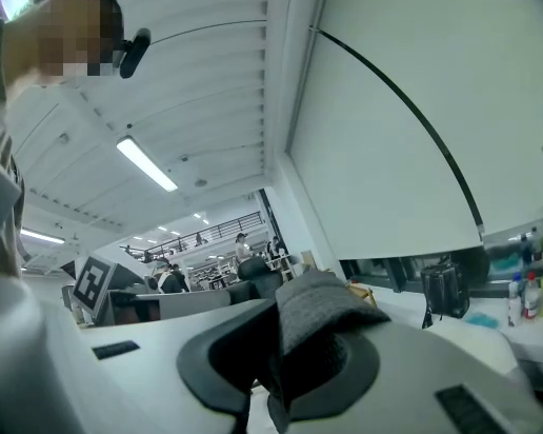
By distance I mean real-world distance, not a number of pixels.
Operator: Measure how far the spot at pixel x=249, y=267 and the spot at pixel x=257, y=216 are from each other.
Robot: About 307.1 centimetres, straight-line.
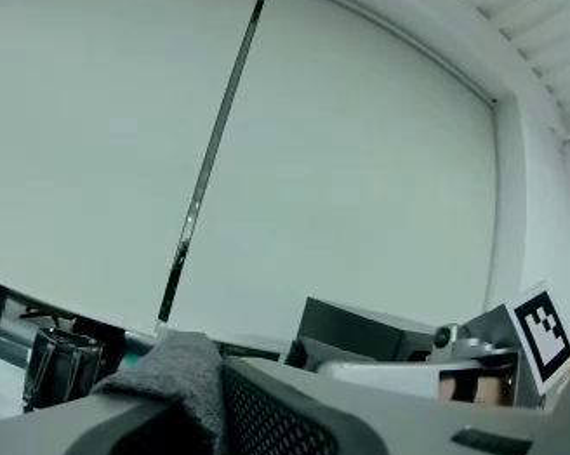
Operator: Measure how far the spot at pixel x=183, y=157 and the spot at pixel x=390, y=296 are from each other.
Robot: About 103.7 centimetres, straight-line.
